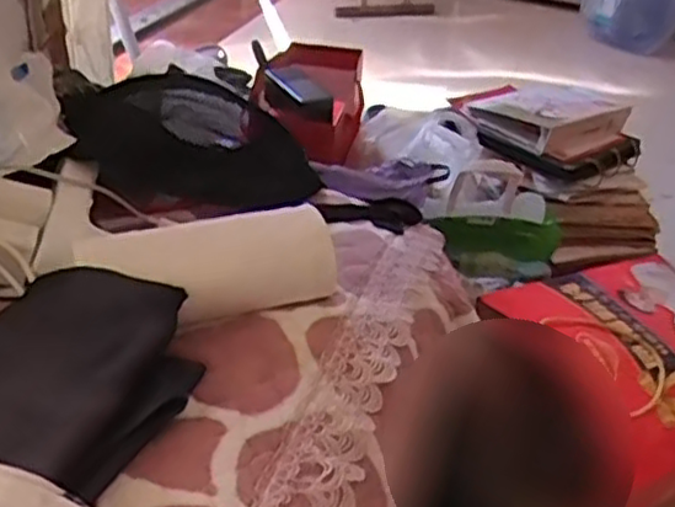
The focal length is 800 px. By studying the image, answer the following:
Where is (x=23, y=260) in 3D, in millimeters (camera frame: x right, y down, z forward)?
(-230, 5, 602)

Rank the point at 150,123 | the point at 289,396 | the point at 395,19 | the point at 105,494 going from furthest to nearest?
the point at 395,19 > the point at 150,123 > the point at 289,396 > the point at 105,494

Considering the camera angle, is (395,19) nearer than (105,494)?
No

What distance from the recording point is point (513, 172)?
95.3 cm

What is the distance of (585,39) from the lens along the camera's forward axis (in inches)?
77.00

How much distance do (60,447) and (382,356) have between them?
0.239 m

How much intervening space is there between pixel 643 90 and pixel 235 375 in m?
1.725

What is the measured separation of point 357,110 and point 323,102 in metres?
0.129

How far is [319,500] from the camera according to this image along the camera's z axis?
0.498 meters

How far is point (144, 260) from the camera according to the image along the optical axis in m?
0.595

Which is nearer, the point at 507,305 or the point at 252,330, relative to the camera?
the point at 252,330

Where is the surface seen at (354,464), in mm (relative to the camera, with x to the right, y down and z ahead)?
(12, 142, 540)

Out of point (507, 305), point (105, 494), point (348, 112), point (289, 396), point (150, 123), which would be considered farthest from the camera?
point (348, 112)

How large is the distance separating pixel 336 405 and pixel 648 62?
164.5 cm

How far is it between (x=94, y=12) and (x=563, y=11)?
1081 millimetres

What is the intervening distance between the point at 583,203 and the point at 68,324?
81.3 centimetres

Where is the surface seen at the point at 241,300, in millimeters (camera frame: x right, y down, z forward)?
(-73, 36, 618)

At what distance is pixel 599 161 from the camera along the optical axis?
109.5cm

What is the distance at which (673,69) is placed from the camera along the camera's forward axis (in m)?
1.979

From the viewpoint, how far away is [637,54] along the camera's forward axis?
204.1cm

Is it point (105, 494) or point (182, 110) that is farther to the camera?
point (182, 110)

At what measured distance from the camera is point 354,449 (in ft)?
1.775

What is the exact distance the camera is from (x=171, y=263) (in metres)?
0.602
